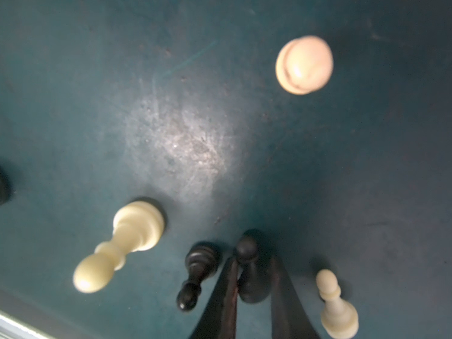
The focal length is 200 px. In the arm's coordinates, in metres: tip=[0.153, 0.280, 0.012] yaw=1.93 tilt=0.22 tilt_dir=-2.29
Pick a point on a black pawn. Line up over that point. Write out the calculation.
Black pawn: at (202, 258)
Spot straight below the gripper: (248, 271)
Error right in the image ≈ -0.021 m
Error up in the image ≈ 0.007 m
Image right, in the arm's axes = (cos(yaw), sin(yaw)) = (cos(1.93), sin(1.93)) = (-0.352, 0.936)
Image up, in the arm's axes = (-sin(yaw), cos(yaw)) = (-0.936, -0.352)
Move = error right * image right + error up * image up = -0.021 * (-0.352, 0.936) + 0.007 * (-0.936, -0.352) = (0.001, -0.022) m
Target = tip + move = (0.153, 0.280) + (0.001, -0.022) = (0.154, 0.258) m
Distance to move = sqrt(0.001^2 + (-0.022)^2) = 0.022 m
Lined up already (within 0.02 m)? 0.022 >= 0.02, so no
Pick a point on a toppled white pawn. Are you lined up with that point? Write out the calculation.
Toppled white pawn: at (305, 57)
Spot straight below the gripper: (248, 271)
Error right in the image ≈ 0.015 m
Error up in the image ≈ 0.083 m
Image right, in the arm's axes = (cos(yaw), sin(yaw)) = (cos(1.93), sin(1.93)) = (-0.352, 0.936)
Image up, in the arm's axes = (-sin(yaw), cos(yaw)) = (-0.936, -0.352)
Move = error right * image right + error up * image up = 0.015 * (-0.352, 0.936) + 0.083 * (-0.936, -0.352) = (-0.083, -0.015) m
Target = tip + move = (0.153, 0.280) + (-0.083, -0.015) = (0.070, 0.265) m
Distance to move = sqrt((-0.083)^2 + (-0.015)^2) = 0.084 m
Lined up (within 0.02 m)? 0.084 >= 0.02, so no
